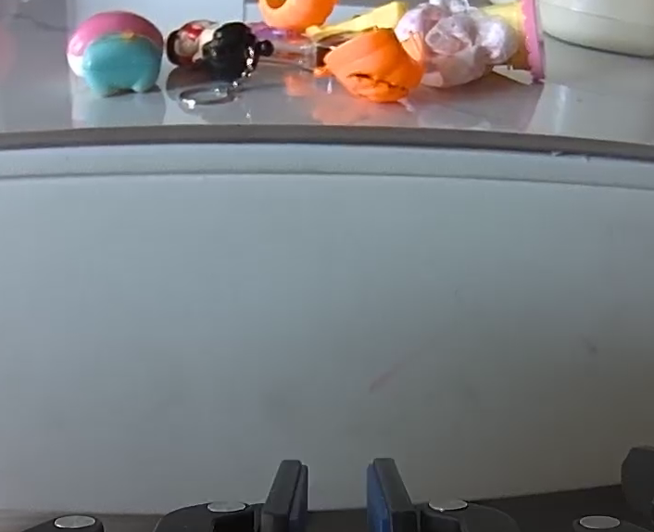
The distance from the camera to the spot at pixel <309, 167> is 11.8 inches.
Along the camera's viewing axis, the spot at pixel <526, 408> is 15.2 inches out.
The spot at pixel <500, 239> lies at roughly 12.9 inches from the camera.
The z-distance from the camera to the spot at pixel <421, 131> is 11.8 inches.
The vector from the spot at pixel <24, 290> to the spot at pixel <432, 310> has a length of 7.9 inches.
